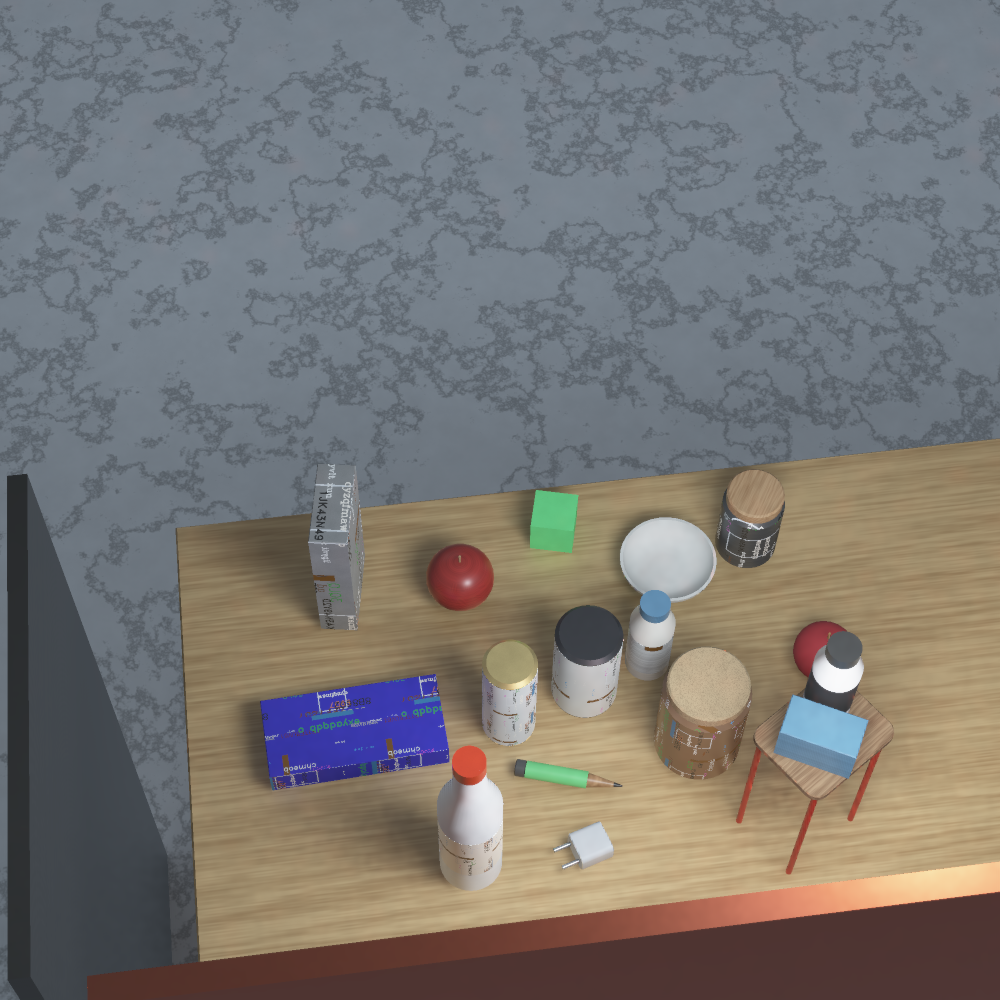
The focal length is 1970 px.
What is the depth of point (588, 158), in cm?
357.0
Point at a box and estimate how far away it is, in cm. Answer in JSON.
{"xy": [354, 732], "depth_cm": 192.9}
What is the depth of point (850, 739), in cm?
169.7
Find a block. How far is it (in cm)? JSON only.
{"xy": [553, 521], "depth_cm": 204.3}
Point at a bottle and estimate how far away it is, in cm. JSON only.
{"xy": [470, 823], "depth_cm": 175.0}
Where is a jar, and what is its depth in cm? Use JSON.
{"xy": [750, 518], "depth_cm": 198.1}
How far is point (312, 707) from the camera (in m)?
1.943
